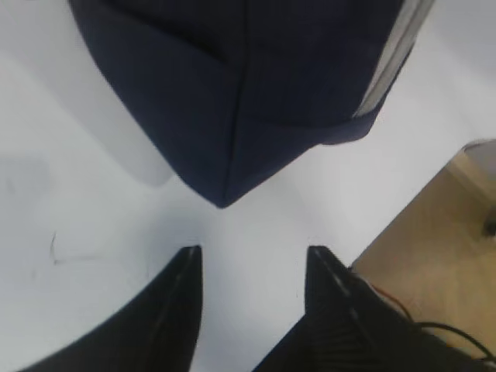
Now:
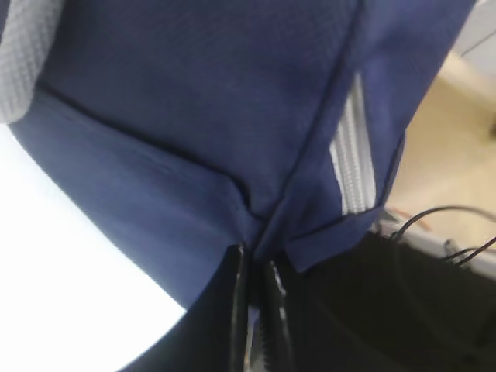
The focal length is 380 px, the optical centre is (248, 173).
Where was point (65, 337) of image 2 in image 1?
out of view
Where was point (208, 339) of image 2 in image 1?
on the gripper
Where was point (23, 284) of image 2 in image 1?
out of view
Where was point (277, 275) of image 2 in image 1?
on the gripper
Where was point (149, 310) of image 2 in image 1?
out of view
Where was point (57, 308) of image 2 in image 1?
out of view
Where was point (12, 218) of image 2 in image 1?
out of view
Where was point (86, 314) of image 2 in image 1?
out of view
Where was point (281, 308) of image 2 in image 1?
on the gripper
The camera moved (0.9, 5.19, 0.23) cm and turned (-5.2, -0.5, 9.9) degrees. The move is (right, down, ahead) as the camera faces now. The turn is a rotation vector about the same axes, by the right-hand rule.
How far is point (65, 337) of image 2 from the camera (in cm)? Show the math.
In image 1: out of view, so can't triangulate
Depth by eye ≈ 22.9 cm
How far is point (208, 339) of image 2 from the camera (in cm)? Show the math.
In image 1: it moves with the camera, so can't triangulate
Depth by eye ≈ 7.0 cm
